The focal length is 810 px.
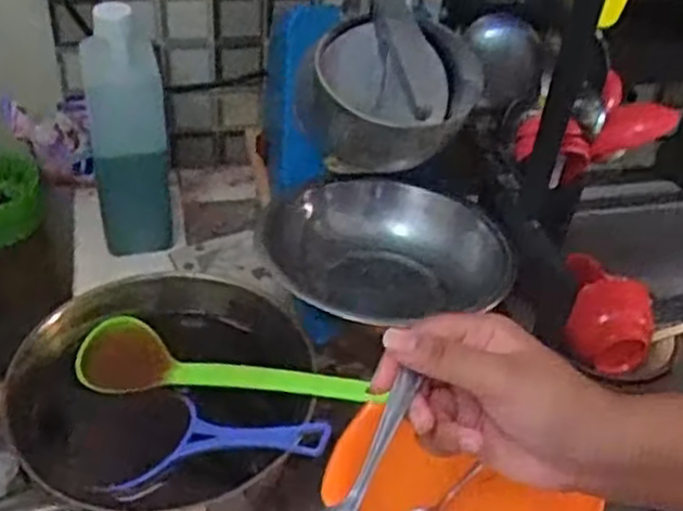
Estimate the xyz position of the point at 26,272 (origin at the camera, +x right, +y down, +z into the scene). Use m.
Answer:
(-0.327, 0.017, 0.830)

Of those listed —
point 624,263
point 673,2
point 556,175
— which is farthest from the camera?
point 624,263

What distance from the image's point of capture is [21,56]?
0.743m

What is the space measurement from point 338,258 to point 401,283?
0.053 metres

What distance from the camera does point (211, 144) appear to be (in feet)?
2.843

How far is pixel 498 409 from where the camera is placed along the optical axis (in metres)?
0.392

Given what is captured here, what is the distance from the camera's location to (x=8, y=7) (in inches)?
27.66

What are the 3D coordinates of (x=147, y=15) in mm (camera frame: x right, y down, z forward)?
(-176, -218, 731)

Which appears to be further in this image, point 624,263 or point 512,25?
point 624,263

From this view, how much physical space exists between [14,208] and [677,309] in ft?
2.248

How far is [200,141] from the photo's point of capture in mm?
862

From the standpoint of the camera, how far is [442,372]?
391mm

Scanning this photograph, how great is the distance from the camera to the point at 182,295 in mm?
593

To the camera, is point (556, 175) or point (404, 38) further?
point (556, 175)

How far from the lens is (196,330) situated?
595mm

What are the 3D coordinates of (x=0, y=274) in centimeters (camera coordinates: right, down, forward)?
(-35.1, 2.0, 82.1)

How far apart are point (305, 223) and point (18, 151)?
363 millimetres

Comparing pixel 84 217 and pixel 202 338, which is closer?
pixel 202 338

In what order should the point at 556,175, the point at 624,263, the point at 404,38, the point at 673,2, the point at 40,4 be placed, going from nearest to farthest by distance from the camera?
the point at 404,38 < the point at 556,175 < the point at 40,4 < the point at 673,2 < the point at 624,263

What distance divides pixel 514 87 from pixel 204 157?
0.345 meters

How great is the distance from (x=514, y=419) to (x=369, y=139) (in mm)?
231

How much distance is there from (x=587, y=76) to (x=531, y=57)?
0.074 metres

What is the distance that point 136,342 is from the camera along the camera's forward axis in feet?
1.885
